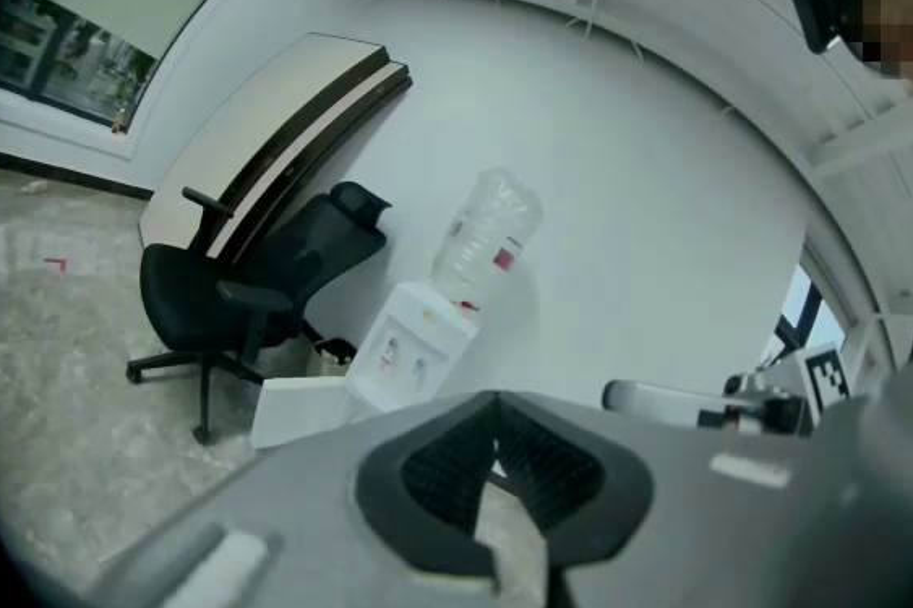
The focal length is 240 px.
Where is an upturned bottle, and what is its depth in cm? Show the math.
Pixel: (488, 234)
Opposite edges: (449, 300), (520, 180)
Size in the image = sqrt((520 - 449)^2 + (300 - 180)^2) = 139 px
Actual size: about 44.5 cm
Distance = focal length * actual size / size in the image = 240 * 44.5 / 139 = 76.8 cm
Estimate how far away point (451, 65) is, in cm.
119.3
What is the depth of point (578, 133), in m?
1.110
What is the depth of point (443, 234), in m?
1.178
